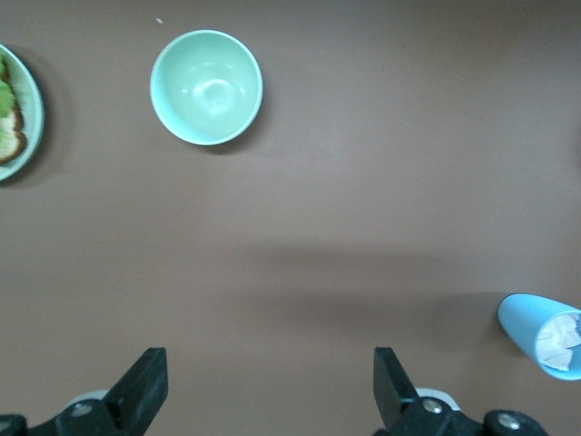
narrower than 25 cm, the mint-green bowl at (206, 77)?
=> Yes
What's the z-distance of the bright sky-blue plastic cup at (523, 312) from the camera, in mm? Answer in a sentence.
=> The bright sky-blue plastic cup at (523, 312) has a depth from the camera of 422 mm.
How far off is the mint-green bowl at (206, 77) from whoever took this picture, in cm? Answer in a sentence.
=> Along the camera's viewing axis, the mint-green bowl at (206, 77) is 45.6 cm out.
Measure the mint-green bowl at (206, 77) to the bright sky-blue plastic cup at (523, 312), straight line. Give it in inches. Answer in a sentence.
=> The direct distance between the mint-green bowl at (206, 77) and the bright sky-blue plastic cup at (523, 312) works out to 19.4 in.
